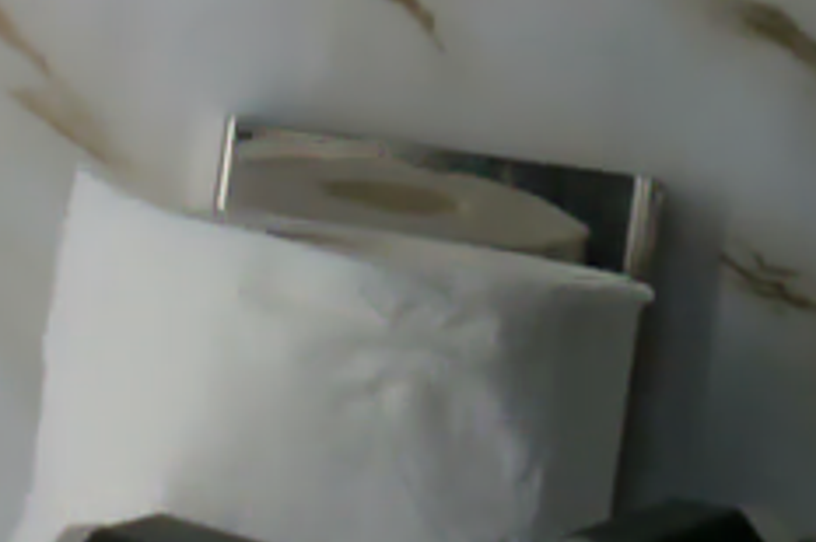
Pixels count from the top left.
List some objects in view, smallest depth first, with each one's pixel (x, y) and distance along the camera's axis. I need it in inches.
metal toilet paper holder: [614, 215]; 13.8 in
white toilet paper roll: [365, 190]; 14.1 in

